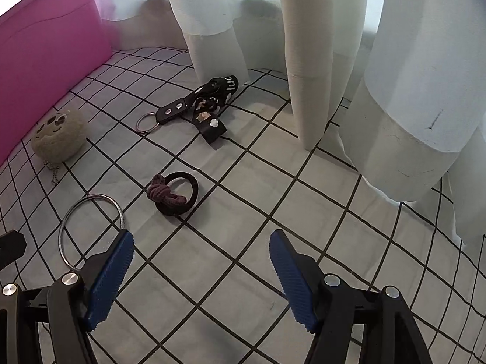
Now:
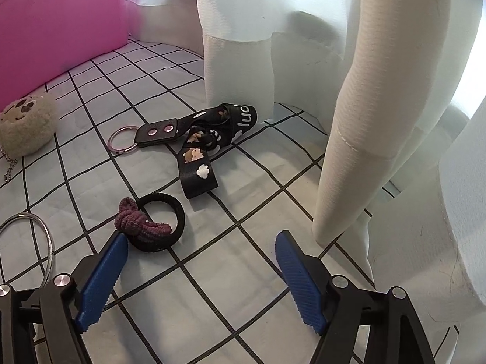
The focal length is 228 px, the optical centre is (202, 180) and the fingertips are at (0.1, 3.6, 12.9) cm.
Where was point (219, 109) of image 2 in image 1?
[211, 83]
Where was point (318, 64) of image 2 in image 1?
[271, 33]
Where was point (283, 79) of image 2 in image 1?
[249, 51]
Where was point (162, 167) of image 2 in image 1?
[184, 131]
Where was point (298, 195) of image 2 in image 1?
[281, 124]
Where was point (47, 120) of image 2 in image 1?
[81, 125]
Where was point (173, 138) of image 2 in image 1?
[185, 111]
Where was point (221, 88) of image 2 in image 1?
[207, 70]
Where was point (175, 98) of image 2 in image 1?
[174, 85]
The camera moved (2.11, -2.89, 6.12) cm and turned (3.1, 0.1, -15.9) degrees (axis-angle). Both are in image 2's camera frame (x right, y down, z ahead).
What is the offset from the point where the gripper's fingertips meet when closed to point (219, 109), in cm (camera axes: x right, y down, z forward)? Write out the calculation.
Same point in image 1: (211, 83)
Lens distortion: too large to triangulate
Depth by eye ≈ 15.3 cm
Right of the camera = (x − centre x) × depth / focal length = (219 − 202) × 15.3 / 228 = 1.1 cm
Down from the camera = (y − centre y) × depth / focal length = (109 − 180) × 15.3 / 228 = -4.8 cm
Offset = (right, down, depth) − fingertips = (1.1, -4.8, 15.3) − (0.1, 3.6, 12.9) = (1.0, -8.4, 2.4) cm
Between the fingers? no
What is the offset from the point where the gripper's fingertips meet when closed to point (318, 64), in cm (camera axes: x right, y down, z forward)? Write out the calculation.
Same point in image 1: (271, 33)
Lens distortion: too large to triangulate
Depth by eye ≈ 15.3 cm
Right of the camera ≈ 9.6 cm
Down from the camera ≈ -9.6 cm
Offset = (right, down, depth) − fingertips = (9.6, -9.6, 15.3) − (0.1, 3.6, 12.9) = (9.5, -13.2, 2.4) cm
Between the fingers? no
